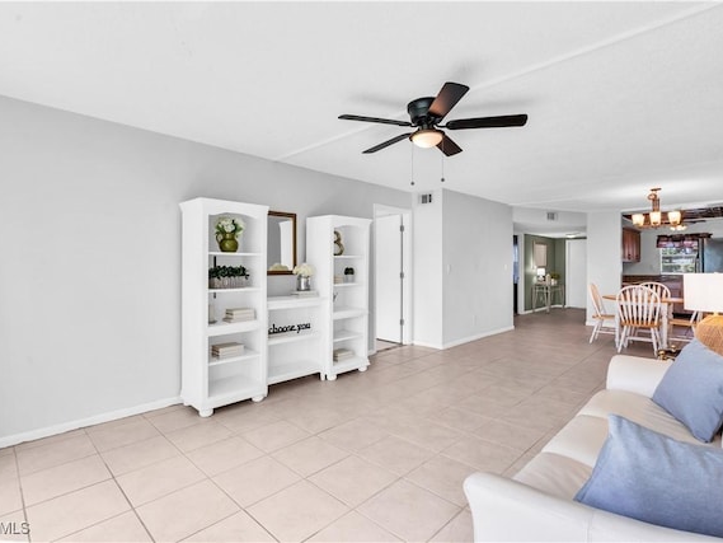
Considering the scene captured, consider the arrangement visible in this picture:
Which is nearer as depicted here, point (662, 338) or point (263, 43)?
point (263, 43)

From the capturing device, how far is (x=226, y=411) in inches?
131

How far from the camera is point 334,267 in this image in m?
4.88

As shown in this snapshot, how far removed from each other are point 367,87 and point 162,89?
4.42 ft

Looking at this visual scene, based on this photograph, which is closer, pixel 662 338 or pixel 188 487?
pixel 188 487

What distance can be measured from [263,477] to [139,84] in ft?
8.38

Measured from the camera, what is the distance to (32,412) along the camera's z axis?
8.84 feet

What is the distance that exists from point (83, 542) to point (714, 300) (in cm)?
400

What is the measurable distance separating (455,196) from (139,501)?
524cm

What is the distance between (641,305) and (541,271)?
493 cm

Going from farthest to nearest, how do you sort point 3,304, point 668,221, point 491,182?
point 668,221
point 491,182
point 3,304

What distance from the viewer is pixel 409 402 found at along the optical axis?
3564mm

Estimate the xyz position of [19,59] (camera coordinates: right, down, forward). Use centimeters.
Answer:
(-192, -119, 211)

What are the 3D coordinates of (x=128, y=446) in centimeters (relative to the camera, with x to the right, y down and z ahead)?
(-161, 121, 263)

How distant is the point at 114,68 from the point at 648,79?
3.20m

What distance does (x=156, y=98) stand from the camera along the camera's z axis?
2628 mm

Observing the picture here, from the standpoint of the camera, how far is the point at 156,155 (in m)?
3.25

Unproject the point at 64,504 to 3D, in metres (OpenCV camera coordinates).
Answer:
(-1.57, 1.23, 2.00)

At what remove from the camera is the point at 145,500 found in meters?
2.04

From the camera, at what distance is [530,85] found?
249cm

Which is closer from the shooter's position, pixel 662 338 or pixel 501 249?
pixel 662 338

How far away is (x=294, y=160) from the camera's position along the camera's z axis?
4.12 m

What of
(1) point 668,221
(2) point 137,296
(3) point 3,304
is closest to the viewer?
(3) point 3,304
